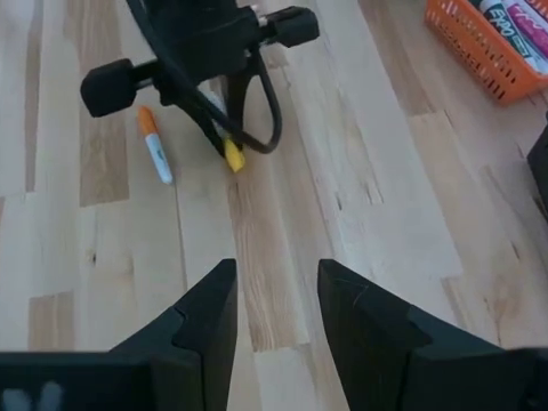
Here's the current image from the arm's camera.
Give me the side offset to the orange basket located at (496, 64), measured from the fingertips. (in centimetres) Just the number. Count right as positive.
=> 20.8
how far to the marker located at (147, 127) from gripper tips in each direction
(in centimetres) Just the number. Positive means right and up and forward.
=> (-10.0, 0.4, 25.6)
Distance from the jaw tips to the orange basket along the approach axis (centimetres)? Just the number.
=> 24.5
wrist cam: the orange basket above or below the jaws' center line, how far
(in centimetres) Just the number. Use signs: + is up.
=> 6.0
